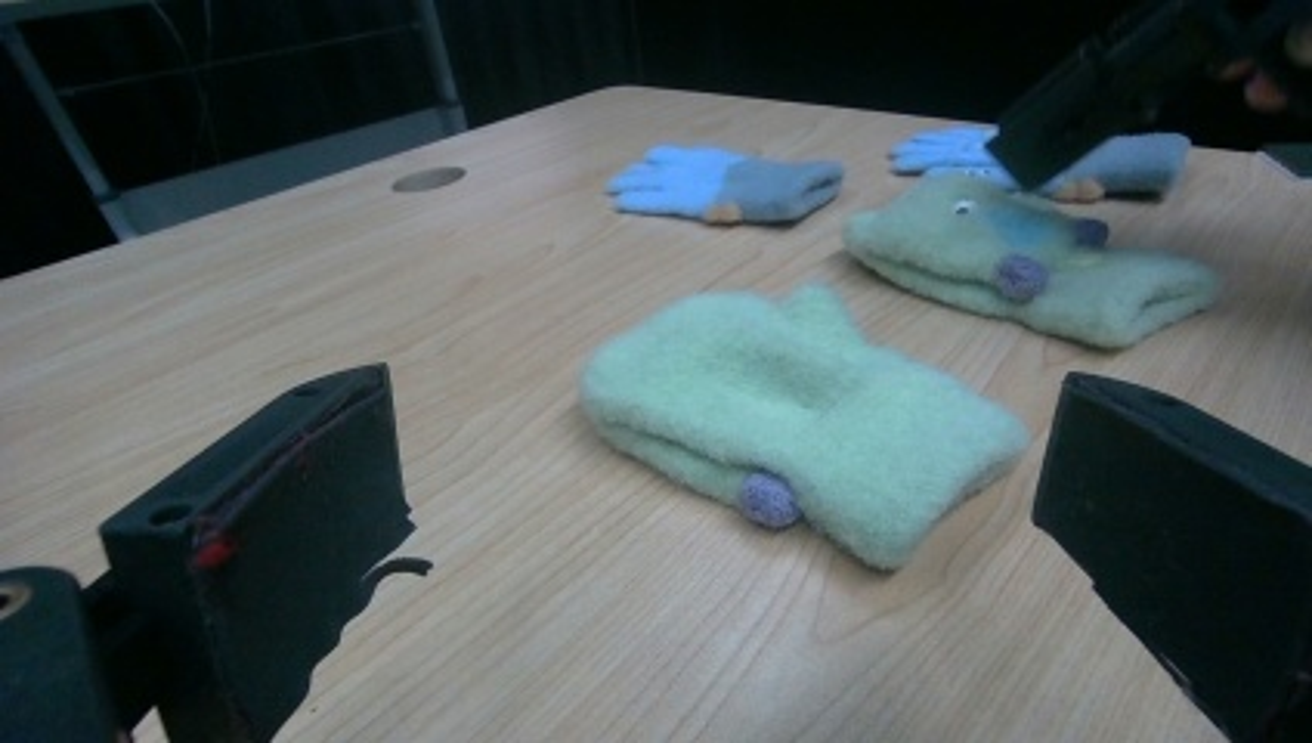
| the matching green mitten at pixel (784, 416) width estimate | 0.102 m |
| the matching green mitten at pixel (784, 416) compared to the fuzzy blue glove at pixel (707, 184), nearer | the matching green mitten |
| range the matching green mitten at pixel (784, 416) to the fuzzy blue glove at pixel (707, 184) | 0.207 m |
